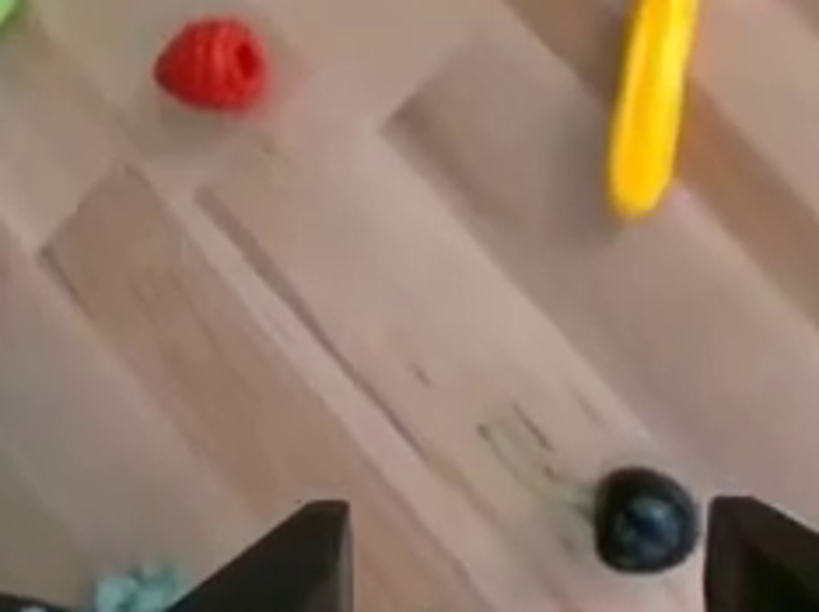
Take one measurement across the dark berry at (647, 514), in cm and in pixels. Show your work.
Actual size: about 2.3 cm
Edge pixels: (647, 470), (647, 575)
Size in pixels = 575 - 470 = 105 px
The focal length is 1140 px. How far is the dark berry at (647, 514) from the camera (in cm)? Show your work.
Distance from the camera = focal length * actual size / size in pixels = 1140 * 2.3 / 105 = 25.0 cm
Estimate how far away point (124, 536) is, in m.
0.30
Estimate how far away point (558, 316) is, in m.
0.27
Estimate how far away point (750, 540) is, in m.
0.09
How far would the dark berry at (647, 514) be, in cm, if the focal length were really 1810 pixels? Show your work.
Distance from the camera = focal length * actual size / size in pixels = 1810 * 2.3 / 105 = 39.6 cm
